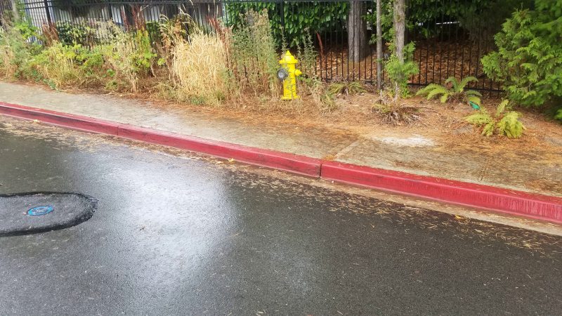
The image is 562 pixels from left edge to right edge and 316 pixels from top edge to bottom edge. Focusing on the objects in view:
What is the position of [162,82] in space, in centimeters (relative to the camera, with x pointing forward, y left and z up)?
(992, 237, 151)

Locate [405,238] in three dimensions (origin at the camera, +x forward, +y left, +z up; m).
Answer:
(4.21, -1.06, -0.68)

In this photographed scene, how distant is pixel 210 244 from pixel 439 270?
183 cm

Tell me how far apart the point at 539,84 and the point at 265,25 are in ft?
15.0

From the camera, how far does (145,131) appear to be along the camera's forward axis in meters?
7.33

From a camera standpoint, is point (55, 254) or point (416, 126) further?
point (416, 126)

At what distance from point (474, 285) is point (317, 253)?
1.18 m

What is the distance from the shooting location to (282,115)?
26.3 feet

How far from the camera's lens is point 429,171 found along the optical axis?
5426 millimetres

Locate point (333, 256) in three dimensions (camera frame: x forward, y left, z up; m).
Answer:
(3.92, -0.41, -0.78)

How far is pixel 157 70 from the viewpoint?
10859 mm

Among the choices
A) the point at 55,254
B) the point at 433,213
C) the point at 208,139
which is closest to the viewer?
the point at 55,254

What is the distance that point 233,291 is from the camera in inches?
136

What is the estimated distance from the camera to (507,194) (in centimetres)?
477

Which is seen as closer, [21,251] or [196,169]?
[21,251]

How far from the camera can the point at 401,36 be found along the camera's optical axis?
8.16 metres

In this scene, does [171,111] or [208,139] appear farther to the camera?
[171,111]

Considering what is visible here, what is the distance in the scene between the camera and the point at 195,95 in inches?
361

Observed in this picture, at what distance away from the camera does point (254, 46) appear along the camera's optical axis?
9.05 metres

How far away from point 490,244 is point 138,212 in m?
3.20

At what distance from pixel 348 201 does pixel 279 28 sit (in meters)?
7.28

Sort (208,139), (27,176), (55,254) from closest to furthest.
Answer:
(55,254), (27,176), (208,139)

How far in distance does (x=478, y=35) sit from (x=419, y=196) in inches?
228
